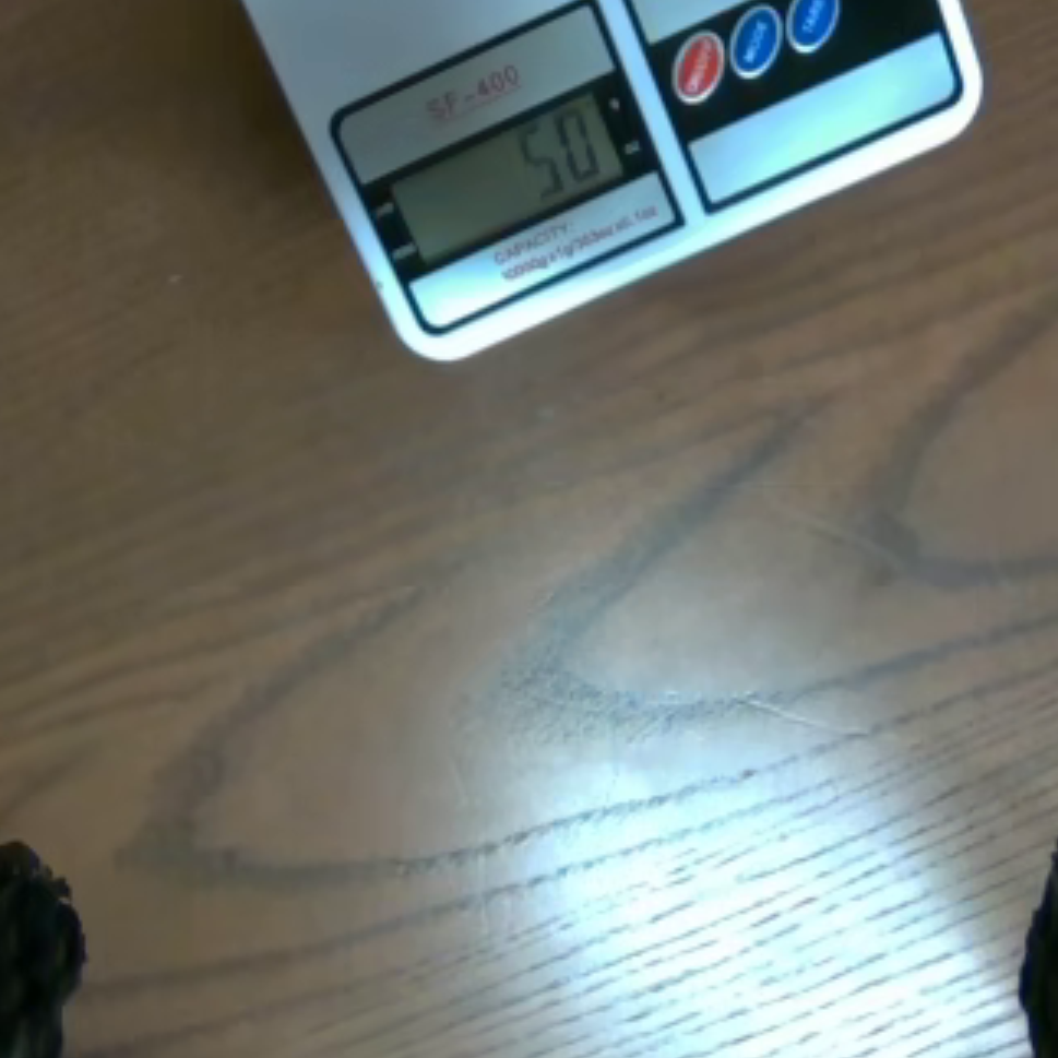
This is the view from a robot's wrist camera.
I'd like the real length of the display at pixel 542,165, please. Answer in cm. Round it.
5cm.

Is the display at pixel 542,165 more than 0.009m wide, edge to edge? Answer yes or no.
yes

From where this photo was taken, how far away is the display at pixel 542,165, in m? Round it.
About 0.25m from the camera.

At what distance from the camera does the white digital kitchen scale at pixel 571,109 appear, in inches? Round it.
I'd estimate 10in.

